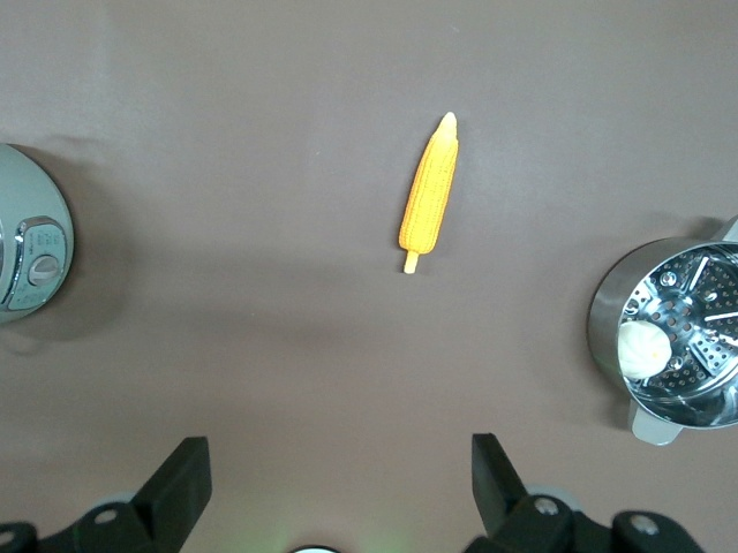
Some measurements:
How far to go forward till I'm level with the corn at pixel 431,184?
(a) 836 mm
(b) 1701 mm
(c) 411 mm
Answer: c
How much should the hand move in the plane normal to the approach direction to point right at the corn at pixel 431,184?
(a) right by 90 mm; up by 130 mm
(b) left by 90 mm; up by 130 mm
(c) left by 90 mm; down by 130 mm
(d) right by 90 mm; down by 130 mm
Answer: a
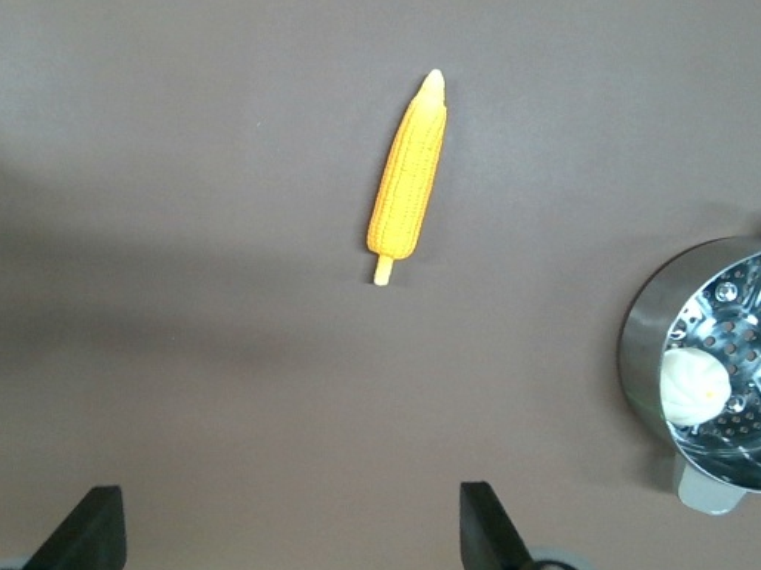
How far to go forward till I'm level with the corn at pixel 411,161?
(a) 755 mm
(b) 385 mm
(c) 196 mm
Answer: b
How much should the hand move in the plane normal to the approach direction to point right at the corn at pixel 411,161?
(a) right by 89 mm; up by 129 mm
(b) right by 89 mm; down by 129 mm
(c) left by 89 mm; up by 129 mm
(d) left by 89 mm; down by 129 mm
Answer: a
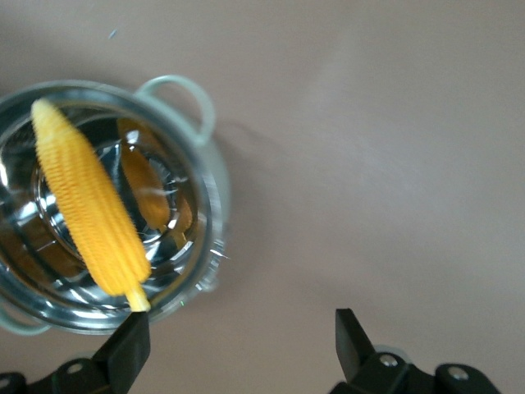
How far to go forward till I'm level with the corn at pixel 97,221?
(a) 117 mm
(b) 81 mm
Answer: a
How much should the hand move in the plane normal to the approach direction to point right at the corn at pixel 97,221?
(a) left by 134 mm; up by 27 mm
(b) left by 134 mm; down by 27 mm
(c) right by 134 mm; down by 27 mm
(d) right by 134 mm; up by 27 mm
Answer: a
